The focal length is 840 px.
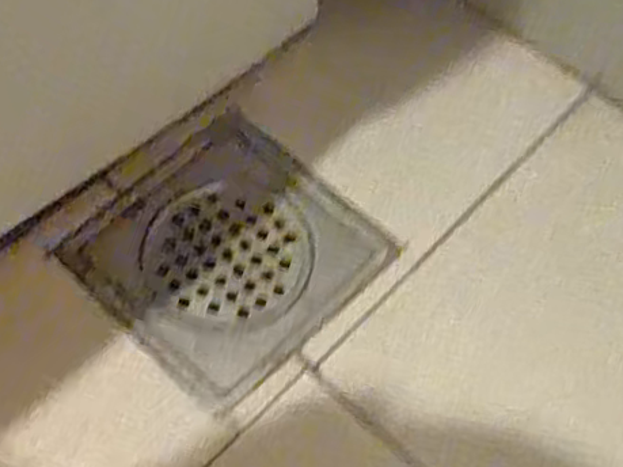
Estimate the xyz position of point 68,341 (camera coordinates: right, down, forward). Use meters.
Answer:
(-0.145, 0.064, 0.495)

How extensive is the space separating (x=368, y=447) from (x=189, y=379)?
0.363ft

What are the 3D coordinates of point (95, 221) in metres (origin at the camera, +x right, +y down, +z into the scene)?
(-0.138, -0.007, 0.532)

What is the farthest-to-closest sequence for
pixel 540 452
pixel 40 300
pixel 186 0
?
pixel 186 0
pixel 40 300
pixel 540 452

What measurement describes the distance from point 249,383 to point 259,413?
0.77 inches

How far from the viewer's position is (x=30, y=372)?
486mm

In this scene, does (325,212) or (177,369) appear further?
(325,212)

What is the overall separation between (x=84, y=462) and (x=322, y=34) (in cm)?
34.3

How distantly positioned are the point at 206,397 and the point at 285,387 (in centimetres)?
4.6

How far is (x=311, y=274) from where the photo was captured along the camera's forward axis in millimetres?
532

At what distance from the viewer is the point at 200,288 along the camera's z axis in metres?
0.526

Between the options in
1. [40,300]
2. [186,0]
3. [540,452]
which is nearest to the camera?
[540,452]

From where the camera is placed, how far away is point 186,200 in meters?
0.549

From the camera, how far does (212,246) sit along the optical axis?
541mm

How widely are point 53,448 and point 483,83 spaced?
1.249 ft

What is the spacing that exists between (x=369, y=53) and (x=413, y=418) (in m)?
0.278

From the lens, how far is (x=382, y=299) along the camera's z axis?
20.49 inches

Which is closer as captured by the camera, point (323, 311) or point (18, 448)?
point (18, 448)

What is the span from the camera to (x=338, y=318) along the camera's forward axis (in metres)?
0.509

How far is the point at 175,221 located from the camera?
544 mm

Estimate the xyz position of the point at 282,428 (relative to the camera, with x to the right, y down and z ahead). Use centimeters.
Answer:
(-1.6, 11.0, 47.0)

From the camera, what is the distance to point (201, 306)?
0.522 metres

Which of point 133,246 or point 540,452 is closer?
point 540,452
